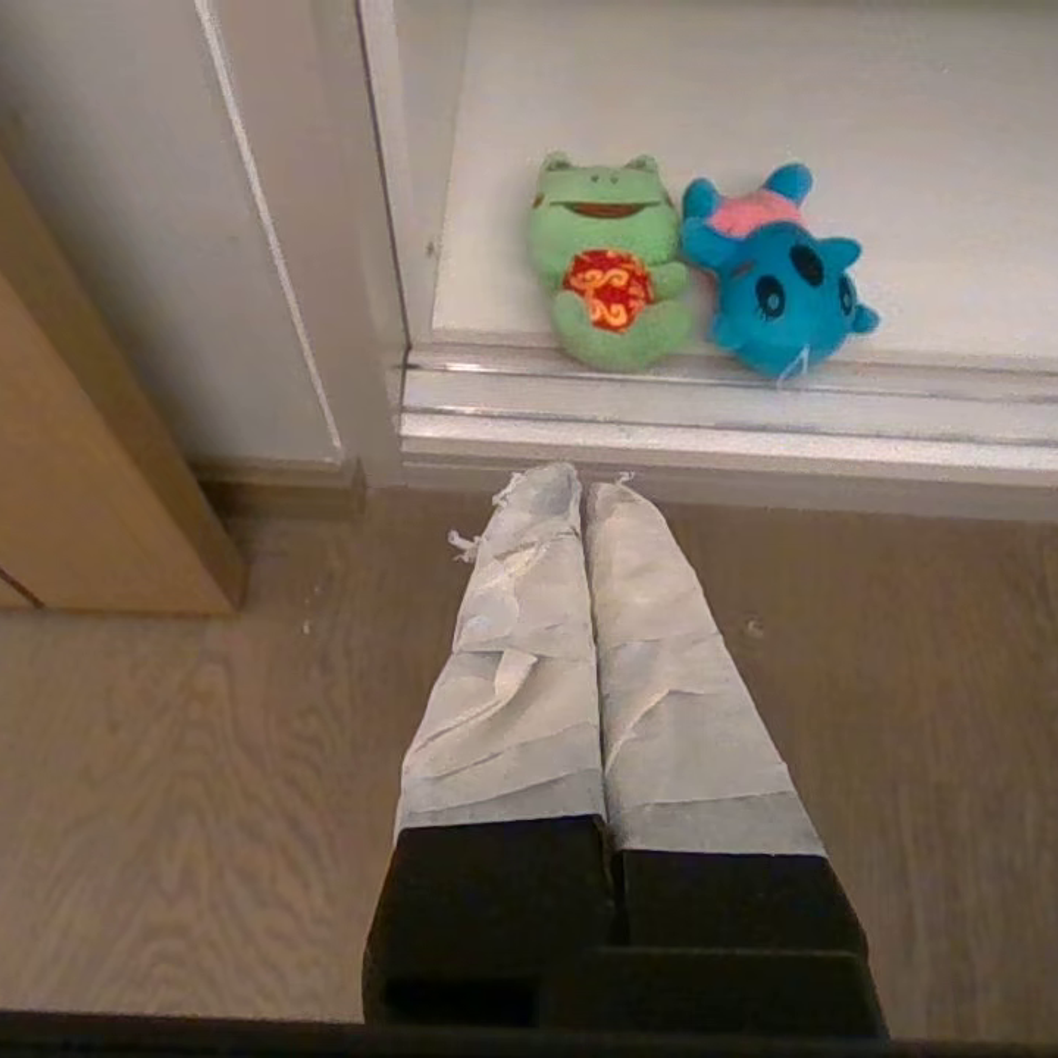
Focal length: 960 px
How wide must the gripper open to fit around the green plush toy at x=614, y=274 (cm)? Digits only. 11.1
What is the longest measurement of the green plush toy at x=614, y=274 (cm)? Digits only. 16.5
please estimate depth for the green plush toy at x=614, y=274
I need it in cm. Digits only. 72.7
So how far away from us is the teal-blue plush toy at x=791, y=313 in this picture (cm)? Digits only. 69.6
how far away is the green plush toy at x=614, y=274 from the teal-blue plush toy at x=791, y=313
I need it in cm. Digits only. 13.4
